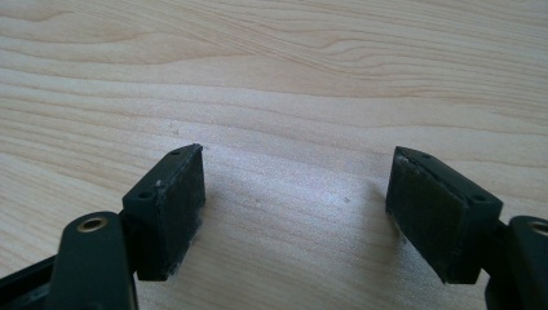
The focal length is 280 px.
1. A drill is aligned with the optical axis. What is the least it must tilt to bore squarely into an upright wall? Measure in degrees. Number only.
62
